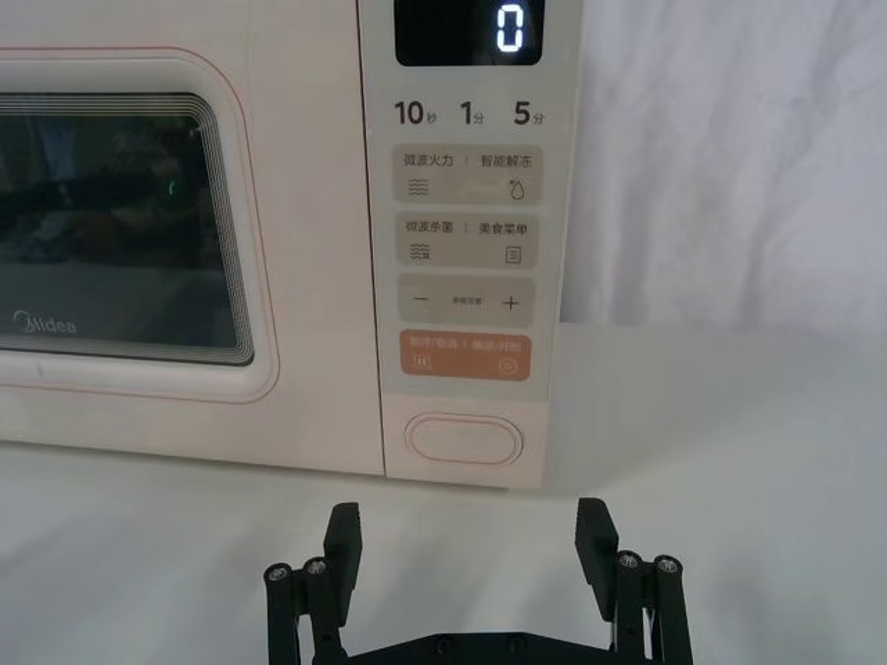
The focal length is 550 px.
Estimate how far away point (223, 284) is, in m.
0.25
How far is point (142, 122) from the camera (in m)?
0.23
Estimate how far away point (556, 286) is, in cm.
22.6
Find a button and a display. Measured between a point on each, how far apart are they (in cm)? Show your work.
Button: at (441, 437), depth ≈ 26.5 cm
Display: at (438, 33), depth ≈ 19.1 cm
Gap across the image ≈ 15.6 cm
Depth gap = 26.5 − 19.1 = 7.4 cm
Total distance = √(gap across the image² + depth gap²) = √(15.6² + 7.4²) = 17.3 cm
